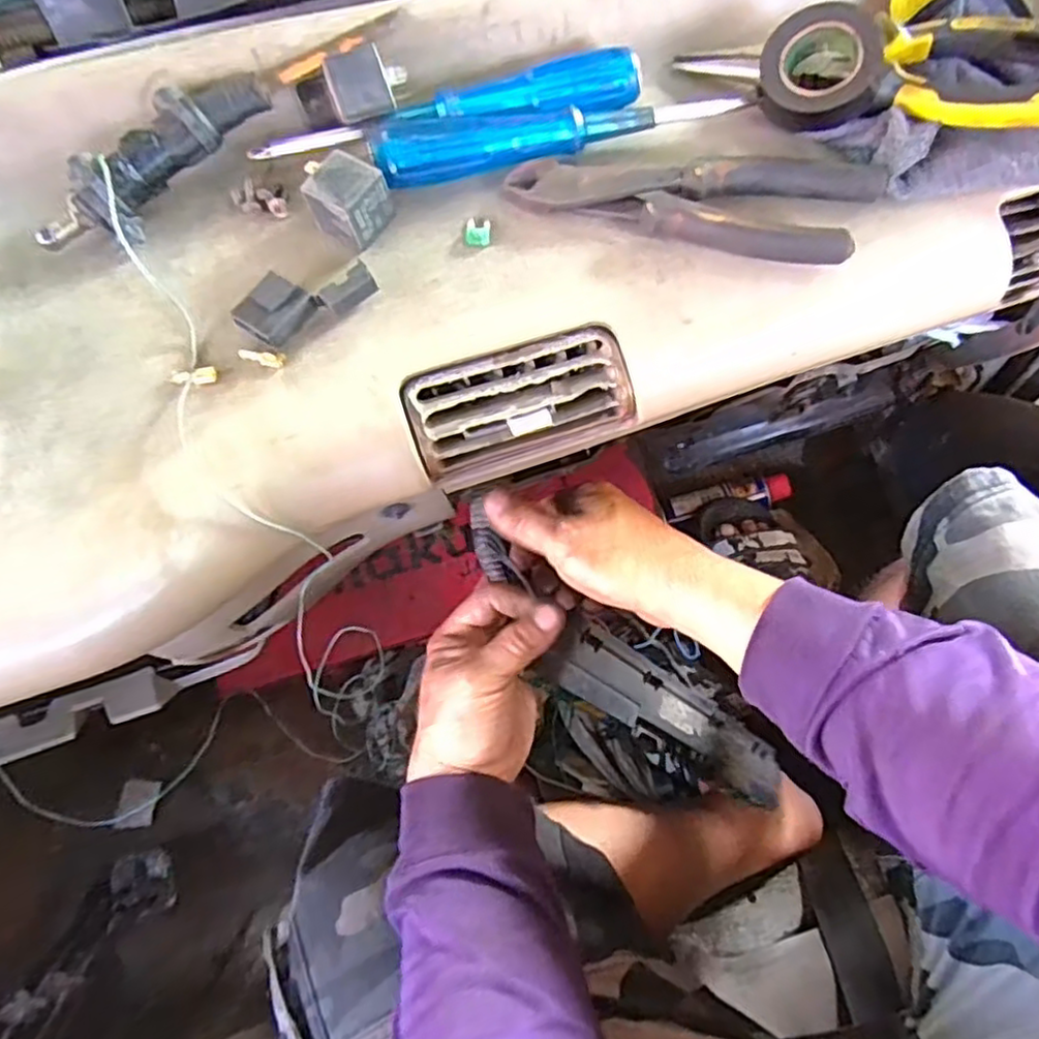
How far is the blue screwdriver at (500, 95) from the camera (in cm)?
36.6
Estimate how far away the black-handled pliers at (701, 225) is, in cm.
34.9
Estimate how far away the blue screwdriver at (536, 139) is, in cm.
36.4
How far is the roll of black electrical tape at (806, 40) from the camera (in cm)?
35.9
